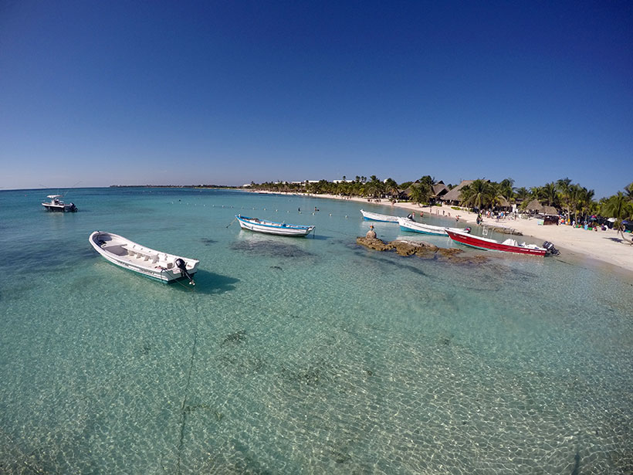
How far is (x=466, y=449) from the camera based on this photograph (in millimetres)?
6438

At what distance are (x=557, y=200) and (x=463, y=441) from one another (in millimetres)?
65260

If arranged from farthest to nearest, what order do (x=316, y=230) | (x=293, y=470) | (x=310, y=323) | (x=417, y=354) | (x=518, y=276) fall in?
(x=316, y=230) → (x=518, y=276) → (x=310, y=323) → (x=417, y=354) → (x=293, y=470)

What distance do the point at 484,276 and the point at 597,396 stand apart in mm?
11175

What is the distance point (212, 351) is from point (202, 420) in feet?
9.47

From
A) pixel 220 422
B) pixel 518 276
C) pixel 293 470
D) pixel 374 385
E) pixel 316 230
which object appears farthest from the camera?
pixel 316 230

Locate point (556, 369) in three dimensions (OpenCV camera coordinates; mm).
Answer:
(8145, 4486, 9469)

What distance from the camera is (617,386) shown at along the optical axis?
28.9ft

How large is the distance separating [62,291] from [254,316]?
10.3m

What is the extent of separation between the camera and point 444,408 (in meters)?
7.57

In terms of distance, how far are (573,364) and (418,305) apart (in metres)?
5.72

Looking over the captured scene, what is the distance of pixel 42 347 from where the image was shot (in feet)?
31.7

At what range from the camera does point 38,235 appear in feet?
91.0

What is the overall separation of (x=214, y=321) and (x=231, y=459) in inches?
247

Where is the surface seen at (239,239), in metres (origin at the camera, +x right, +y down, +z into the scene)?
(-7.76, 0.23, 28.14)

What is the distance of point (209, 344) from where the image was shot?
1009cm

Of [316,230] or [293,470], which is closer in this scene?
[293,470]

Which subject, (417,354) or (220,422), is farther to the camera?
(417,354)

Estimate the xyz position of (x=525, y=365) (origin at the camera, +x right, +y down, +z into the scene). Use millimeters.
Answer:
(7189, 4412, 9594)

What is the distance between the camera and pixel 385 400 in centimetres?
776

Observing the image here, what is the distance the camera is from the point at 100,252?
1797 centimetres

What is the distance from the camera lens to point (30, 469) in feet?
18.8
